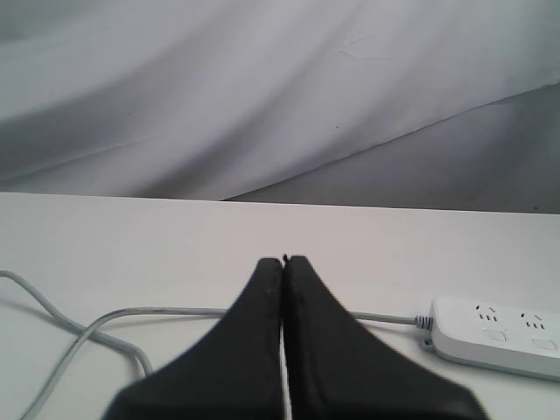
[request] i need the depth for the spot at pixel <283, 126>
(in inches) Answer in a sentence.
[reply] The depth of the spot at pixel <283, 126> is 36.7 inches.
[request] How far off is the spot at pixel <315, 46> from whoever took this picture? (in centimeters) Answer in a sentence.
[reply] Looking through the camera, the spot at pixel <315, 46> is about 87.9 centimeters away.
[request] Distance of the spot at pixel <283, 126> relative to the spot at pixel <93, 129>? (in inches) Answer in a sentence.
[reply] Measured in 3D, the distance from the spot at pixel <93, 129> to the spot at pixel <283, 126> is 15.1 inches.
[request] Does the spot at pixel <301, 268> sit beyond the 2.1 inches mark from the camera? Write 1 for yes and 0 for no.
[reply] 1
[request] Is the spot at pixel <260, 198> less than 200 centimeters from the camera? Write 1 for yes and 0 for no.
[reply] 1
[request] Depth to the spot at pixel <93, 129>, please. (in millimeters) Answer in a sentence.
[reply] Relative to the camera, the spot at pixel <93, 129> sits at a depth of 849 millimeters.
